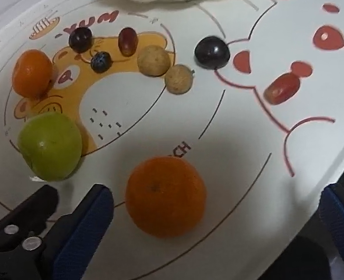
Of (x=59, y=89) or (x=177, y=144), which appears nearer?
(x=177, y=144)

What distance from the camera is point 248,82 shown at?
20.5 cm

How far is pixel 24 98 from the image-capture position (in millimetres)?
259

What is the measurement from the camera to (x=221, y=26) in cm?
24.9

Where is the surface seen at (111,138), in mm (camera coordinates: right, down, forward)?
(-47, 0, 206)

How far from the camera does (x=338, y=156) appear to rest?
157mm

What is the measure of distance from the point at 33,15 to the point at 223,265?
0.436 meters

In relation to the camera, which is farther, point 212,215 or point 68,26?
point 68,26

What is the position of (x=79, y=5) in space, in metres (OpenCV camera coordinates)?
(-0.143, -0.189, 0.344)

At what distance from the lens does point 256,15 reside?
24.8cm

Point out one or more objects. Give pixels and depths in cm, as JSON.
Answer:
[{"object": "orange", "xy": [166, 196], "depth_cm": 13.7}]

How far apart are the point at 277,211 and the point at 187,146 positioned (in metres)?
0.075

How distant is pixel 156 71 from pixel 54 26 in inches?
8.32

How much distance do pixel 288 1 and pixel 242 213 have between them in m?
0.238

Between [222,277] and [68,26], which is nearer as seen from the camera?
[222,277]

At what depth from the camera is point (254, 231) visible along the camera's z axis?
14.9cm

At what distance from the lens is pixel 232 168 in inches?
6.79

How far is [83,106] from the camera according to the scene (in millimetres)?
231
